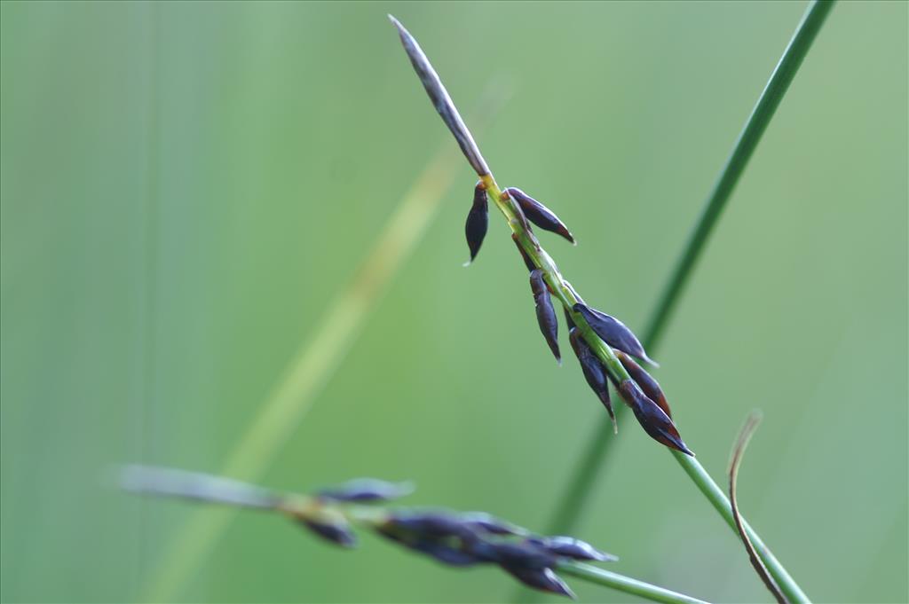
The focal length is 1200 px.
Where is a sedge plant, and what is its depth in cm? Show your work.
Pixel: (410, 529)
Opposite edges: (123, 469), (701, 601)
Apparent size = √((701 - 123)² + (601 - 469)²) = 593 px
Real size ≈ 2.8 cm
Distance from the camera = focal length · real size / apparent size = 1200 · 2.8 / 593 = 5.7 cm
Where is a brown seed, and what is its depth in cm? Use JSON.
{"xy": [545, 312], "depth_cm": 5.4}
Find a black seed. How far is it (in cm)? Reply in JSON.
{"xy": [593, 372], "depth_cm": 5.4}
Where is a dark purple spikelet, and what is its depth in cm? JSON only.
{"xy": [441, 100], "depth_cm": 5.2}
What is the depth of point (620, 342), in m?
0.054
